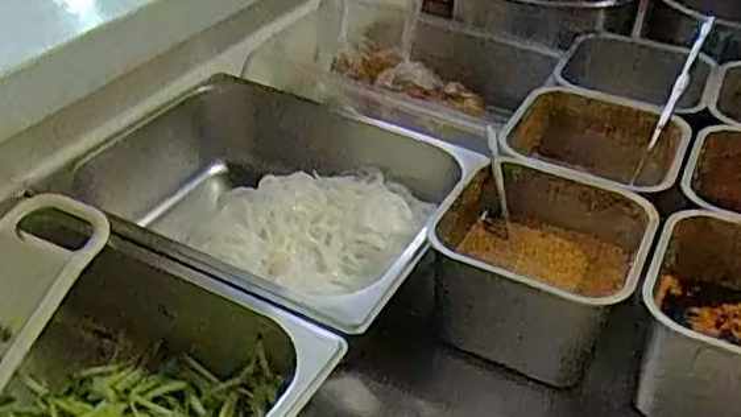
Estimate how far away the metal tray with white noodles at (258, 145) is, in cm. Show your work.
Opposite edges: (85, 155), (394, 291)
True span: about 32.0 cm
Span in pixels = sqrt((394 - 85)^2 + (291 - 155)^2) = 338 px
Focal length: about 740 px
Depth = focal length * true span / span in pixels = 740 * 32.0 / 338 = 70.1 cm
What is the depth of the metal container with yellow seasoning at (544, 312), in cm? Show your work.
Opposite edges: (436, 216), (636, 288)
True span: about 17.7 cm
Span in pixels = sqrt((636 - 436)^2 + (288 - 216)^2) = 213 px
Depth = focal length * true span / span in pixels = 740 * 17.7 / 213 = 61.5 cm
